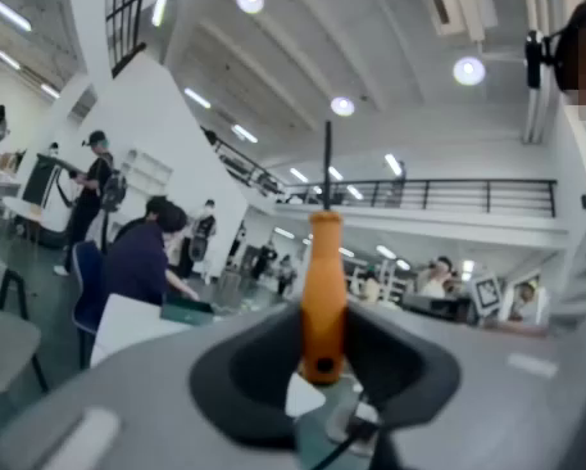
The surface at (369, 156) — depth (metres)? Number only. 6.18
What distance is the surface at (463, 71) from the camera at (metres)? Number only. 1.73
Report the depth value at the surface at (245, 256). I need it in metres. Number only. 7.46
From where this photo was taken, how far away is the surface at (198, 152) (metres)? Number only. 3.70
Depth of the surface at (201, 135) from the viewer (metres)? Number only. 3.67
